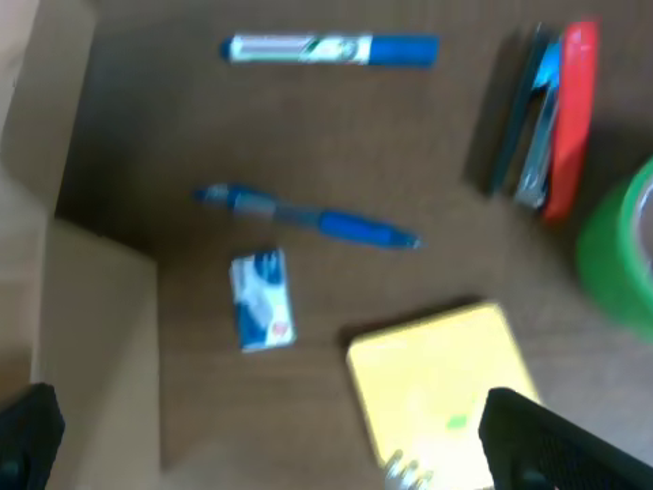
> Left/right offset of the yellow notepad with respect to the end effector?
It comes to 3.1 in to the right.
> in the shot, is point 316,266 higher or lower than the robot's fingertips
In the shot, point 316,266 appears higher than the robot's fingertips.
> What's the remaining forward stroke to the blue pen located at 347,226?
Looks like 6.5 in.
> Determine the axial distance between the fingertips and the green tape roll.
3.6 in or so.
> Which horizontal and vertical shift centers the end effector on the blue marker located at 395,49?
Approximately 2.9 in to the right and 2.7 in up.
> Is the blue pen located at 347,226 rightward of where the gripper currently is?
yep
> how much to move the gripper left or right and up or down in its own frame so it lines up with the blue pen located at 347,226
To line the gripper up with the blue pen located at 347,226 in its own frame, it should move 1.7 in to the right and 1.0 in down.
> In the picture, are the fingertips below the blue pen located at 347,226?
Yep.
